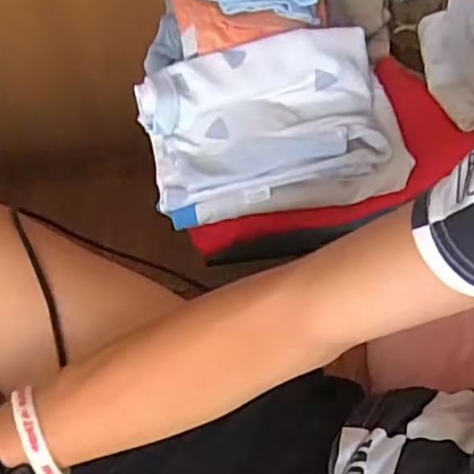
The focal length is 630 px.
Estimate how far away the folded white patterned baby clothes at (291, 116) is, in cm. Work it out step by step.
Opposite edges: (154, 166), (391, 107)
Physical size: about 23.1 cm
Apparent size = sqrt((391 - 154)^2 + (166 - 107)^2) = 244 px
Distance from the camera = focal length * physical size / apparent size = 630 * 23.1 / 244 = 59.6 cm
